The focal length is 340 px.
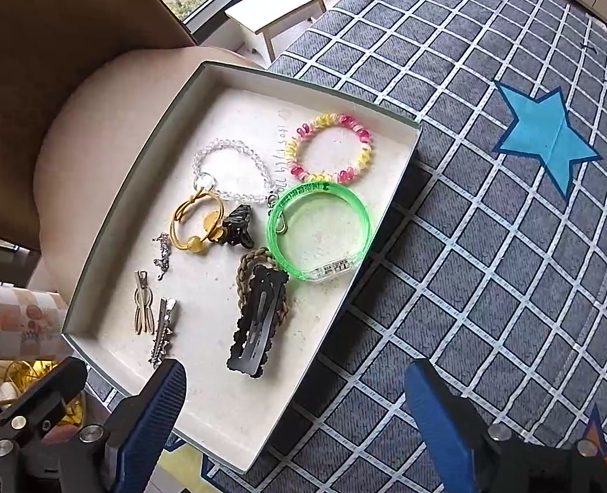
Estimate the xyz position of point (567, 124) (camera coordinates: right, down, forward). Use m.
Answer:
(0.267, -0.130, 0.251)

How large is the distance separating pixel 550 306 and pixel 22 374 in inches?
52.13

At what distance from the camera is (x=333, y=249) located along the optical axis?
25.8 centimetres

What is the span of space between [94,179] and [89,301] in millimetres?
292

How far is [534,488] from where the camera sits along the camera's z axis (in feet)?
0.193

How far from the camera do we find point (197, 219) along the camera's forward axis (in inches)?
11.02

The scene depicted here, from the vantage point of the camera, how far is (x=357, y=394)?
0.775 ft

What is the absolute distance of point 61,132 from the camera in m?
0.522

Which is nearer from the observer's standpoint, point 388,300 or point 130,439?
point 130,439

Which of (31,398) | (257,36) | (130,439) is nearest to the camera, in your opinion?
(130,439)

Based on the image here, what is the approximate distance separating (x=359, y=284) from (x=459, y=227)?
9.3 centimetres

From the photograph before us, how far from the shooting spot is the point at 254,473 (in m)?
0.233

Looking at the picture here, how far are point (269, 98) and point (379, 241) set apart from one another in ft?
0.545

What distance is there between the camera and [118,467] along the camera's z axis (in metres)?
0.065

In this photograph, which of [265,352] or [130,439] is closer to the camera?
[130,439]

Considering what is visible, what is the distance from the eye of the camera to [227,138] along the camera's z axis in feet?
0.961

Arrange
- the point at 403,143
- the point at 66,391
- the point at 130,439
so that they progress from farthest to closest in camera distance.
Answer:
the point at 403,143 → the point at 66,391 → the point at 130,439

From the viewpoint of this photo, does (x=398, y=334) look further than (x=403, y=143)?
No

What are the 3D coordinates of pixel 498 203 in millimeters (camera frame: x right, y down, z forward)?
(161, -39, 248)

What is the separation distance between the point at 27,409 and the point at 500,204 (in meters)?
0.333

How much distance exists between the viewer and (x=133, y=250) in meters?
0.287

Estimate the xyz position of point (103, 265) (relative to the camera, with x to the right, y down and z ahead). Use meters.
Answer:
(-0.184, 0.015, 0.276)

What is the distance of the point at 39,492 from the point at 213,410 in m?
0.191
